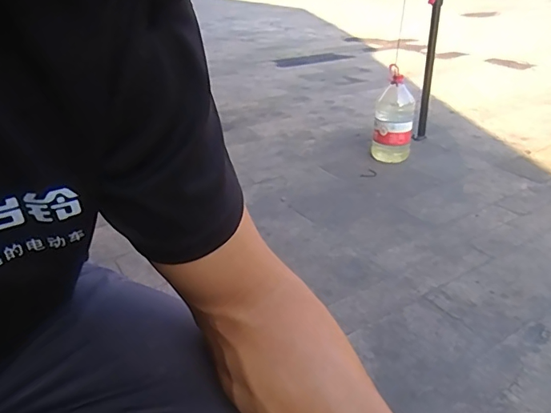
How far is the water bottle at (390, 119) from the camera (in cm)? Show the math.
Edge pixels: (397, 65), (385, 163)
Physical span ≈ 37.9 cm
Span in pixels = √((397 − 385)² + (163 − 65)²) = 99 px
Focal length ≈ 470 px
Distance = focal length × physical span ÷ span in pixels = 470 × 37.9 ÷ 99 = 179.9 cm
